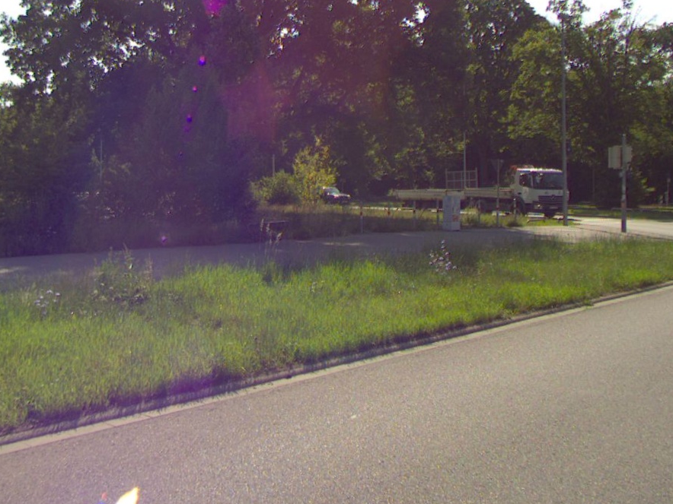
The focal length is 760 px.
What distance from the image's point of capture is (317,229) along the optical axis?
20.9 m

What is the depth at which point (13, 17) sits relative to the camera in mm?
31056

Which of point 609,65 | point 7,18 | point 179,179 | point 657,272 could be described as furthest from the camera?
point 609,65

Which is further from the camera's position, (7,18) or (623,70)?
(623,70)

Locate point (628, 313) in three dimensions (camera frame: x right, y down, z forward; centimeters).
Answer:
(342, 68, 1026)

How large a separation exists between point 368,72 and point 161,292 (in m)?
27.5

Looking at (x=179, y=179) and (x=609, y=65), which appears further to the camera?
(x=609, y=65)

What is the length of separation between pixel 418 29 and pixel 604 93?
24.4 m

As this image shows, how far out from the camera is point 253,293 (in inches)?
357

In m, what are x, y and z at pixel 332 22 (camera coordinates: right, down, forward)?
(-0.19, -9.88, 33.89)

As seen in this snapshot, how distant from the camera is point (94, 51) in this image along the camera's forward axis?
29.3m

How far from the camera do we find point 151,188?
17170 mm

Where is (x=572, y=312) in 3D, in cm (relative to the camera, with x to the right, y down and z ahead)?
(276, 67, 1010)

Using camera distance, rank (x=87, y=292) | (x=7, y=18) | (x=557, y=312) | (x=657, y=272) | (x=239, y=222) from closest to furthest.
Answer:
(x=87, y=292) < (x=557, y=312) < (x=657, y=272) < (x=239, y=222) < (x=7, y=18)

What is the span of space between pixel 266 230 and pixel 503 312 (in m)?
10.1

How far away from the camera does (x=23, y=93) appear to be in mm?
28628

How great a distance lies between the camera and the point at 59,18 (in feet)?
90.6

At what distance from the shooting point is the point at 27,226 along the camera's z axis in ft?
46.2

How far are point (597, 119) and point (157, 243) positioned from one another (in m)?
46.6

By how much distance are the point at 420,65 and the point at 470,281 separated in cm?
2208

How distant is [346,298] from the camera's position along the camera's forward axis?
9728 millimetres

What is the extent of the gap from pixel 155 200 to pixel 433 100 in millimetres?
20042

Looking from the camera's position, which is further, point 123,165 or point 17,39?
point 17,39
